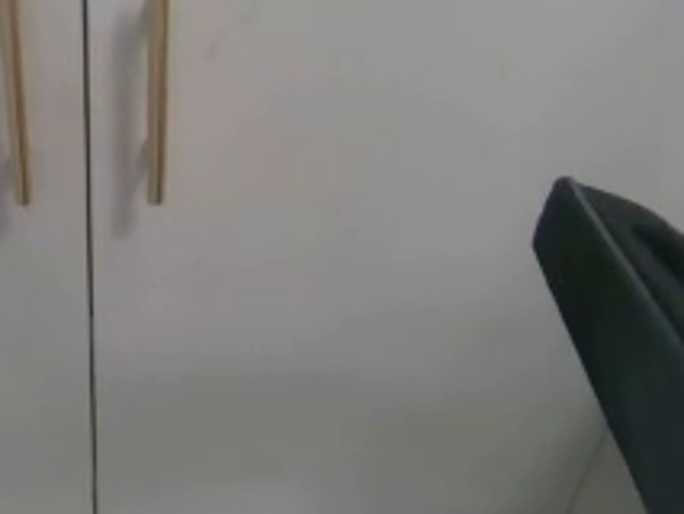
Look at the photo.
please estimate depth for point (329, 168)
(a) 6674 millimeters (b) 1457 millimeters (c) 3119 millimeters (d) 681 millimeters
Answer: (d) 681 millimeters
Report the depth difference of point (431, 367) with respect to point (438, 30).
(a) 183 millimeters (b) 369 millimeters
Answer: (a) 183 millimeters
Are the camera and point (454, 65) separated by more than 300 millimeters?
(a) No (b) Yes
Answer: (b) Yes
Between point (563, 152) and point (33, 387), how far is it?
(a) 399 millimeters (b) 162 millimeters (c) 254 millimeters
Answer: (a) 399 millimeters
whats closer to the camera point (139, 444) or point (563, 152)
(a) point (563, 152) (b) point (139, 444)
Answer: (a) point (563, 152)
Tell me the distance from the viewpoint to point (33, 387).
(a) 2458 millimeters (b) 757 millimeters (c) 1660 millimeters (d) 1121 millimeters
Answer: (b) 757 millimeters
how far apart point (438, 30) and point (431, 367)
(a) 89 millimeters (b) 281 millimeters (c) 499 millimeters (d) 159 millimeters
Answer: (b) 281 millimeters
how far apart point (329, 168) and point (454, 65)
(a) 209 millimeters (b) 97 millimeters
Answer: (b) 97 millimeters
